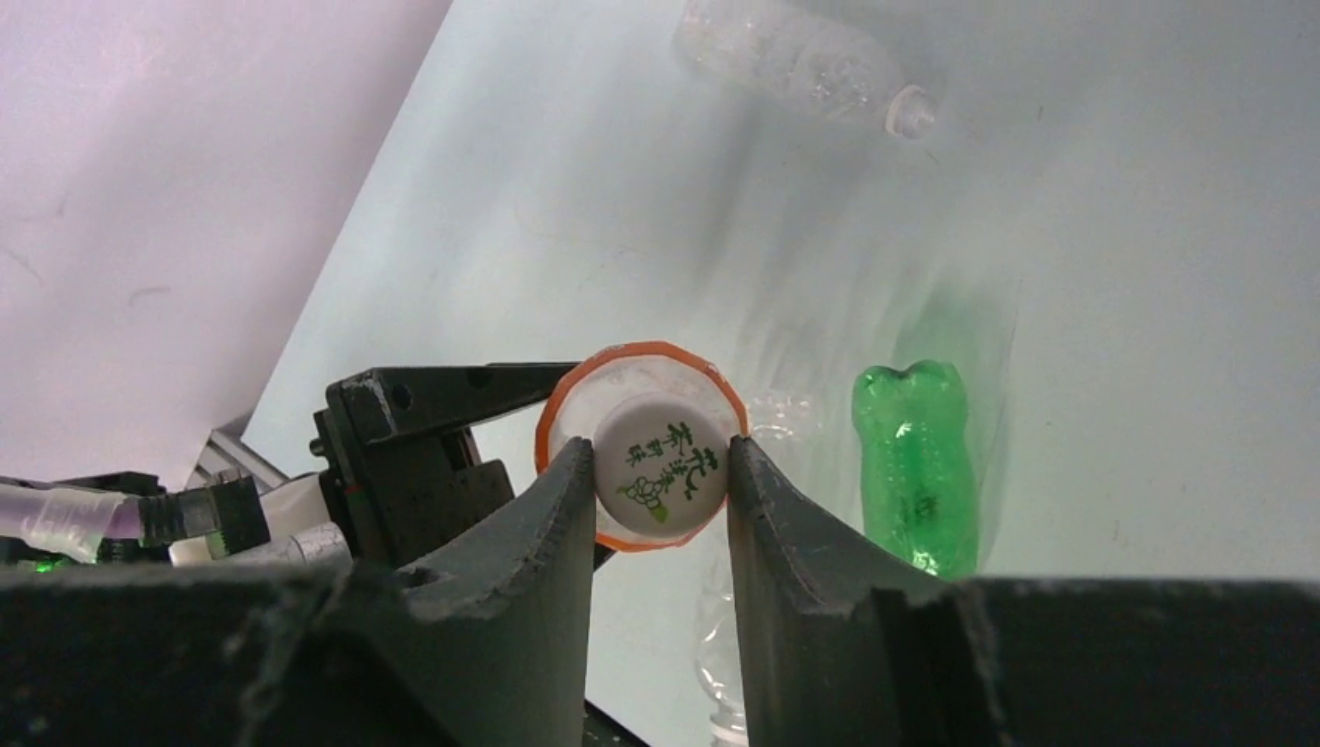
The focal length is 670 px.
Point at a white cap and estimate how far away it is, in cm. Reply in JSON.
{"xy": [662, 444], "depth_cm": 13.7}
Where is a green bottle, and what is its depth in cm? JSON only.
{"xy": [909, 403], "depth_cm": 35.3}
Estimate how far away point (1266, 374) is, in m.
0.334
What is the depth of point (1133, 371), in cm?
35.9
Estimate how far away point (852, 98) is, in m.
0.430
